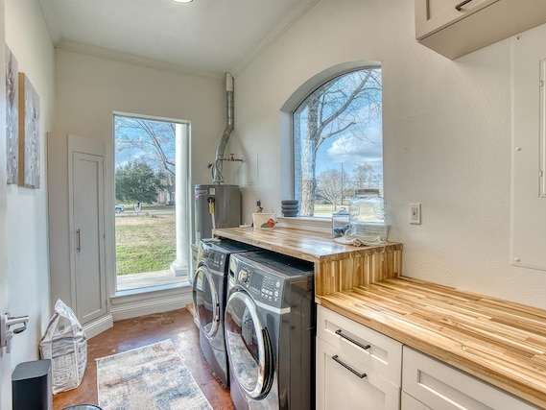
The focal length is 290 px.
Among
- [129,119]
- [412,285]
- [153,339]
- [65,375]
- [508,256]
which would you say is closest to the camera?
[508,256]

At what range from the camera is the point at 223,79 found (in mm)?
3818

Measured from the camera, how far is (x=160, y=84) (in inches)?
137

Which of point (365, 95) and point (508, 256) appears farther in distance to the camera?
point (365, 95)

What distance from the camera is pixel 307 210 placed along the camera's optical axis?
2.77 m

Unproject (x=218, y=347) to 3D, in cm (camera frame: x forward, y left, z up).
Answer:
(208, 39, -100)

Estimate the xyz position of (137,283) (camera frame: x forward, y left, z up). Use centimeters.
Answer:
(356, 163, -95)

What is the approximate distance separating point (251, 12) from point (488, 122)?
2.09 metres

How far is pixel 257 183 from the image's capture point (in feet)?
10.7

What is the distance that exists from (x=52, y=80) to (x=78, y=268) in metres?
1.82

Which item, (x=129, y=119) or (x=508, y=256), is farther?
(x=129, y=119)

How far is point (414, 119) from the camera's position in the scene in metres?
1.65

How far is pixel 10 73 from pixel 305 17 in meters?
2.09

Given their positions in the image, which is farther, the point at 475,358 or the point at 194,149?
the point at 194,149

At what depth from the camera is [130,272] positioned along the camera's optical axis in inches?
140

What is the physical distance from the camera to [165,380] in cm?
213

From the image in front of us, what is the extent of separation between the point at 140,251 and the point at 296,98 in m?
2.55

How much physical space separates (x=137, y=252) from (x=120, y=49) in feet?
7.41

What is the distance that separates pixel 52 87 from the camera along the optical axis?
2.84 metres

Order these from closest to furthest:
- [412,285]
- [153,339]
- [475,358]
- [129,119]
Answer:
1. [475,358]
2. [412,285]
3. [153,339]
4. [129,119]

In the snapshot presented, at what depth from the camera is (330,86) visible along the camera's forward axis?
2518mm

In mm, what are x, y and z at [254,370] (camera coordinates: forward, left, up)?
(1517, 94, -851)

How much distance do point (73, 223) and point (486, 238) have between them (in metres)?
3.20
